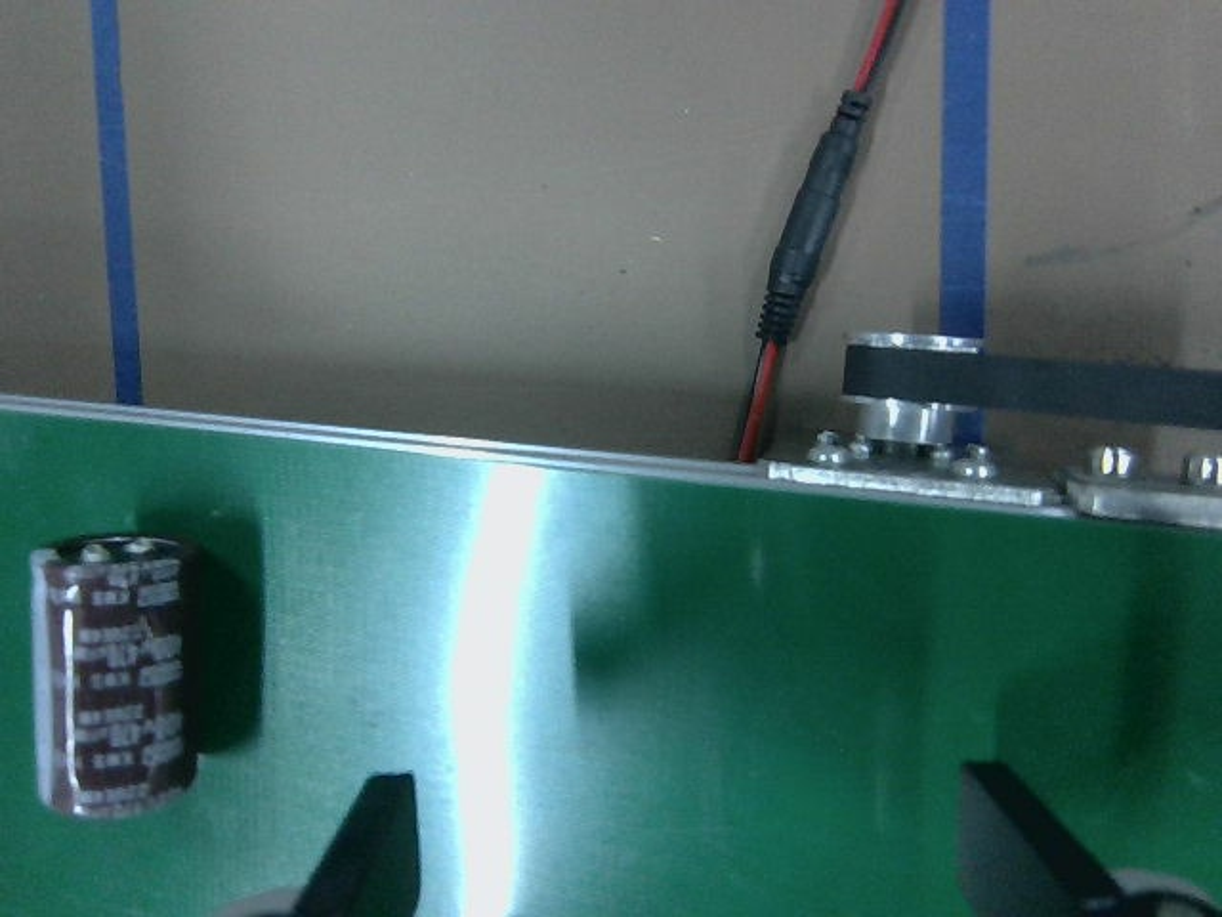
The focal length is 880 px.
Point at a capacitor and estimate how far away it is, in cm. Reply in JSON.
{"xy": [111, 610], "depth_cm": 17.5}
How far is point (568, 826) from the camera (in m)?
0.172
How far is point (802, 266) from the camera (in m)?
0.209
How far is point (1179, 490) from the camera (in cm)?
14.1
